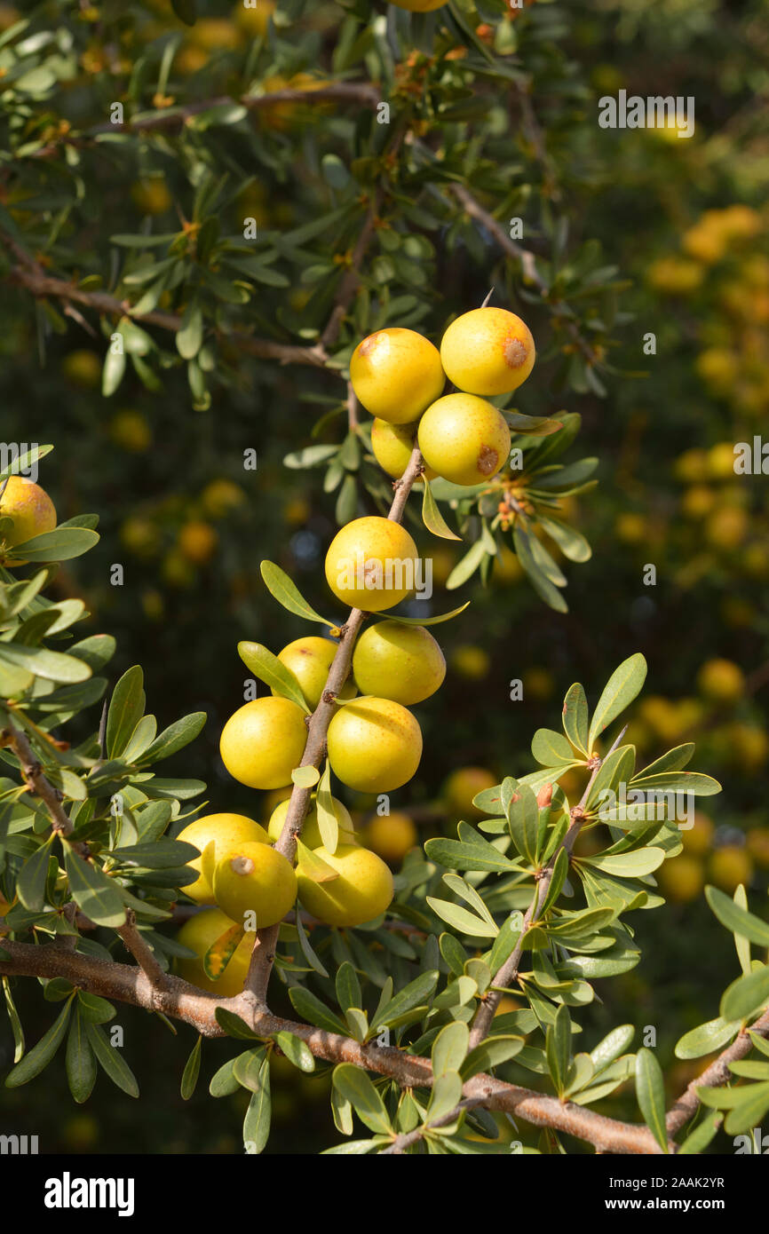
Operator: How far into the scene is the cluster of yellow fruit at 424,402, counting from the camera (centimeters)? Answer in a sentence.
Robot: The cluster of yellow fruit at 424,402 sits about 38.7 cm away.
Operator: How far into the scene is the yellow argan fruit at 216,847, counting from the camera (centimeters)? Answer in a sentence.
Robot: The yellow argan fruit at 216,847 sits about 37.2 cm away.
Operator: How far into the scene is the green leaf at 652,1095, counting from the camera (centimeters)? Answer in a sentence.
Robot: The green leaf at 652,1095 sits about 31.7 cm away.
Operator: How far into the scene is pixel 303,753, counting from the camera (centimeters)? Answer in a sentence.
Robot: Pixel 303,753 sits about 38.7 cm away.
